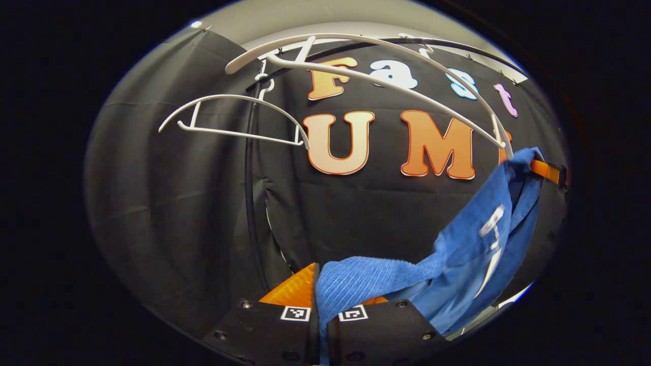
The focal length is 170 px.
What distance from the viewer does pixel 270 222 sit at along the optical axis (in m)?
0.792

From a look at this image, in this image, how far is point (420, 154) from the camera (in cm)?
56.2

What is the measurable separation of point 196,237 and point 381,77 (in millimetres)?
1090

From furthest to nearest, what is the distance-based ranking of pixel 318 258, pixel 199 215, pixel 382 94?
1. pixel 318 258
2. pixel 382 94
3. pixel 199 215

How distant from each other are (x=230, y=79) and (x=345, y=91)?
0.600 metres

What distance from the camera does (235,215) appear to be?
25.37 inches

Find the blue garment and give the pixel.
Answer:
(457, 244)

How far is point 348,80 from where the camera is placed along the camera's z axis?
623mm

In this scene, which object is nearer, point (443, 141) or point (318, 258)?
point (443, 141)

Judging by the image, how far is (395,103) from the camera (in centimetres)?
57.1

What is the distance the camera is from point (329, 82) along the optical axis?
25.74 inches

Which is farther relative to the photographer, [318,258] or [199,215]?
[318,258]

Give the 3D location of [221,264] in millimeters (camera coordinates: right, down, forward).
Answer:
(-434, 377, 504)

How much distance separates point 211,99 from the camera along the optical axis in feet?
1.586

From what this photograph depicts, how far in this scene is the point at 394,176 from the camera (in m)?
0.616

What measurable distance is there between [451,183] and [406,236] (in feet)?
1.056

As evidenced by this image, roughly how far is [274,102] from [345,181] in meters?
0.636

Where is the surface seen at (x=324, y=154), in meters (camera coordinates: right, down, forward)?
(-0.003, -0.157, 0.718)

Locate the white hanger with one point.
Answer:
(366,77)
